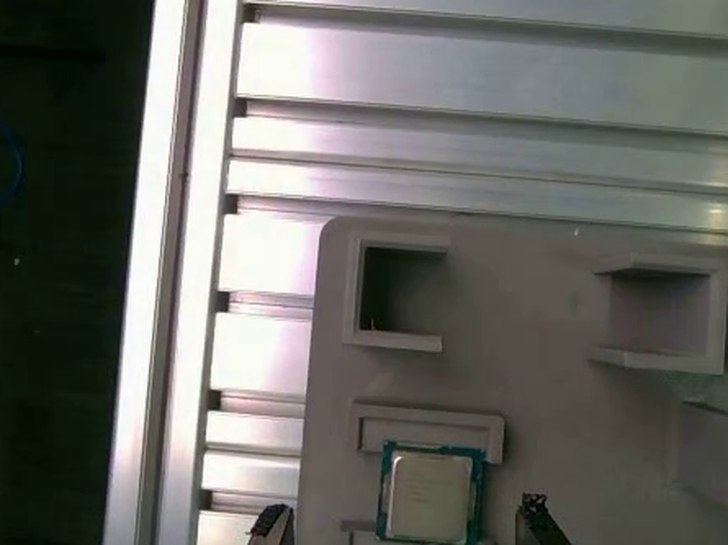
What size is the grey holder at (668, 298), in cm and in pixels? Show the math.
Actual span ≈ 3.8 cm
Edge pixels: (656, 369), (662, 255)
Span in pixels = √((662 − 656)² + (369 − 255)²) = 114 px
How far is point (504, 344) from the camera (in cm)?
25.4
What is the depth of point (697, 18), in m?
0.266
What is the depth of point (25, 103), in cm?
115.9
